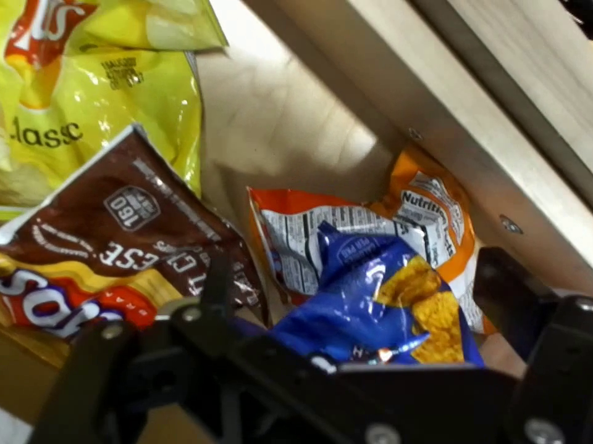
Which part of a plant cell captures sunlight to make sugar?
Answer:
The chloroplast
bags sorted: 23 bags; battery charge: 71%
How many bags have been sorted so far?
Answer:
23 bags have been sorted so far.
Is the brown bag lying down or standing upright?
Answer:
Lying down
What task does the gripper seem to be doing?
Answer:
It seems to be reaching in to pick up a snack bag.
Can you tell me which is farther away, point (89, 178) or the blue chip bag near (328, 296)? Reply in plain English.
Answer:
The blue chip bag near (328, 296) is further away.
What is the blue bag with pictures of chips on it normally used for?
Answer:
It is used to hold and sell a portion of snack chips.
